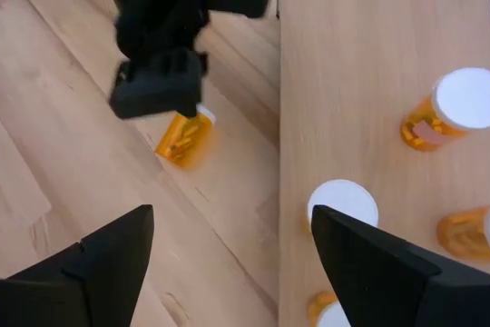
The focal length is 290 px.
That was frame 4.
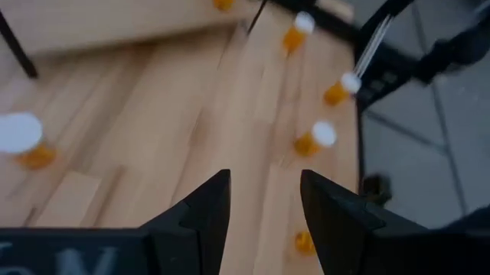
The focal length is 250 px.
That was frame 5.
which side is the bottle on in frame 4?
Right.
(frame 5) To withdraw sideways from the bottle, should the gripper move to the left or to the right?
Right.
